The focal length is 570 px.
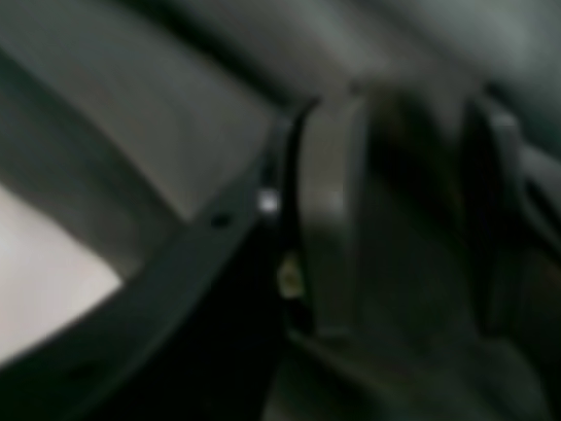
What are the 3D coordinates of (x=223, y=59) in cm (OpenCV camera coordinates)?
(-1.3, -3.7, 14.2)

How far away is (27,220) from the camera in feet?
0.623

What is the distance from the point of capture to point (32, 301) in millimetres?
190

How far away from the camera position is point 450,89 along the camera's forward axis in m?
0.122

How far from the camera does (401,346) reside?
12.9cm

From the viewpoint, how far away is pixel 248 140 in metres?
0.139

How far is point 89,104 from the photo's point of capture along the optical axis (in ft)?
0.501

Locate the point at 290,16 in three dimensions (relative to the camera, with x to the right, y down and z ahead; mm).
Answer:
(3, -46, 133)

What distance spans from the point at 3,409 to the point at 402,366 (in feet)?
0.293

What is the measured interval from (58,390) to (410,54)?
0.096 meters

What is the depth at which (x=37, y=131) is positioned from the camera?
16.6 centimetres

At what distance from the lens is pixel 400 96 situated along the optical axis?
0.126m

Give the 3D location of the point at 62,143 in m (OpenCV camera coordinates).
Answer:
(-0.055, -0.018, 0.163)

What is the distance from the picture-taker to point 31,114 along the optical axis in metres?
0.166

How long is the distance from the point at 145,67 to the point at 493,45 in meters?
0.085
